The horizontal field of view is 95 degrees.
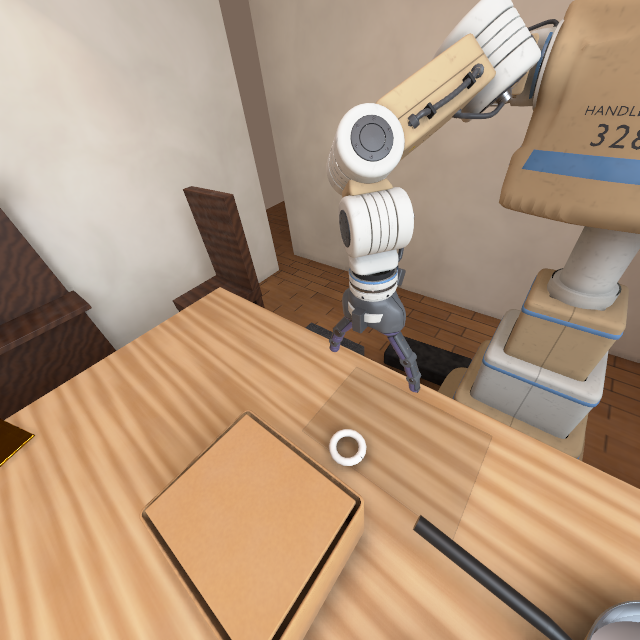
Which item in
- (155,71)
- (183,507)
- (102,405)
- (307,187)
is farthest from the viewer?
(307,187)

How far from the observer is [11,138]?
1.151 m

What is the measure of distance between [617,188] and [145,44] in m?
1.899

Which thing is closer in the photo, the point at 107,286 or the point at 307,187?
the point at 107,286

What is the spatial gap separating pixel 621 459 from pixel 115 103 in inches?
105.05

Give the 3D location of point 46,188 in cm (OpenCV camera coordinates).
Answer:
(-118.9, -57.2, 127.5)

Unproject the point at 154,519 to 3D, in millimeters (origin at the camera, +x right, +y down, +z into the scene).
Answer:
(-217, 261, 384)

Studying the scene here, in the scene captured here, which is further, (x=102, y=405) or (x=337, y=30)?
(x=337, y=30)

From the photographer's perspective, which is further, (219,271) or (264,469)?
(219,271)

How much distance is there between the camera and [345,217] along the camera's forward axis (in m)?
0.302

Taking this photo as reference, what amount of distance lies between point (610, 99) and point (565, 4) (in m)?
1.048

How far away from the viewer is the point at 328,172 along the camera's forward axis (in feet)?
1.096

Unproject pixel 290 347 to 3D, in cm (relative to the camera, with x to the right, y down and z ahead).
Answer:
(-7.8, 7.3, 77.5)

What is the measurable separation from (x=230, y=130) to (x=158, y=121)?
17.37 inches

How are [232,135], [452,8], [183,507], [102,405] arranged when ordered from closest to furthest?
1. [183,507]
2. [102,405]
3. [452,8]
4. [232,135]

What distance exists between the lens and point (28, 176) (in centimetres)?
122.2

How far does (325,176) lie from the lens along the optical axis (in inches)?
81.00

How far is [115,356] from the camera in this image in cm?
82.0

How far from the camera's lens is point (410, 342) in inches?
64.66

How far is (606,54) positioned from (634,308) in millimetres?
1468

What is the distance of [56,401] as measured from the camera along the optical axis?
719 millimetres

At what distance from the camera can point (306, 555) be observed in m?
0.341

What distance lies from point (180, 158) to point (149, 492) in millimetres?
1723
